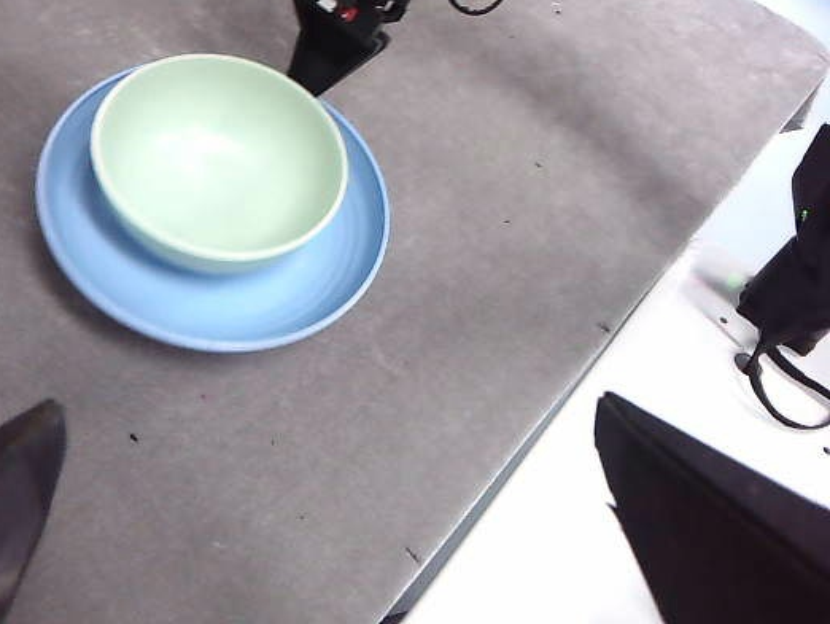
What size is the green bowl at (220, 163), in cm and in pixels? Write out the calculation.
Actual size ≈ 14.6 cm
Opposite edges: (152, 62), (284, 254)
Apparent size = sqrt((284 - 152)^2 + (254 - 62)^2) = 233 px
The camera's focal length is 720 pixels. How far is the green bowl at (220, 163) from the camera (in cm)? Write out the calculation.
Depth = focal length * actual size / apparent size = 720 * 14.6 / 233 = 45.1 cm
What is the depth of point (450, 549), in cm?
38.5
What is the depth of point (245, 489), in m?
0.380
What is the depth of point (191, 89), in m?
0.462
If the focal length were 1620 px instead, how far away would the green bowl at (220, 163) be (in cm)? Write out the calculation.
Depth = focal length * actual size / apparent size = 1620 * 14.6 / 233 = 101.5 cm
